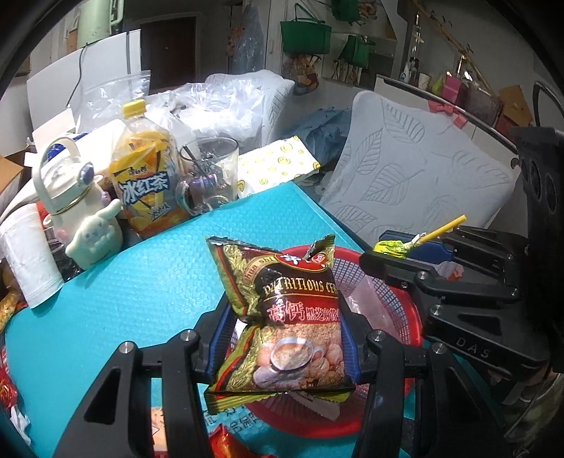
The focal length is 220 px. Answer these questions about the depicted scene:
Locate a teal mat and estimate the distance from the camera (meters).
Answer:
(141, 282), 0.216 meters

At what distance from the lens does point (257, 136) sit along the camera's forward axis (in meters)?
0.475

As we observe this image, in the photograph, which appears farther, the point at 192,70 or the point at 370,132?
the point at 192,70

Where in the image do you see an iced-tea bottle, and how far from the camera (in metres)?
[148, 183], 0.227 metres

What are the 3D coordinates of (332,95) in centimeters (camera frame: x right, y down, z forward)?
(49.5, -137.5, 170.6)

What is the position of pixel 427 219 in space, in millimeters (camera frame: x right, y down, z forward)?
(336, -44, 414)

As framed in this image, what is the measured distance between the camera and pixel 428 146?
1.278ft

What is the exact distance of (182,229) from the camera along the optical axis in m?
0.268

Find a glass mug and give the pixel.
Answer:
(212,173)

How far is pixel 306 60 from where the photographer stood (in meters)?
1.385

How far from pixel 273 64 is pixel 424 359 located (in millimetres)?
1975

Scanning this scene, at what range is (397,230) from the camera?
0.463m

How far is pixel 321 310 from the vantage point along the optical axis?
84mm

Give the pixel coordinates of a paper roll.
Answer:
[28, 254]

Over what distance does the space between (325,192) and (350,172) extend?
101 millimetres

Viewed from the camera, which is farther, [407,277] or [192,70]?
[192,70]

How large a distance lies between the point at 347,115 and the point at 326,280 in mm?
1783

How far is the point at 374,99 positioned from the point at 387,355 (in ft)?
1.855

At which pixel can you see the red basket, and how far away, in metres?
(405, 310), 0.178 metres

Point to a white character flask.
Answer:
[78,204]

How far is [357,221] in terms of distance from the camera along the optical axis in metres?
0.525

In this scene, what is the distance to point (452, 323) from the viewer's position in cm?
6.6

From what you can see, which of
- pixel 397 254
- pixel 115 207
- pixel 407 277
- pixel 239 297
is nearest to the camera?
pixel 239 297
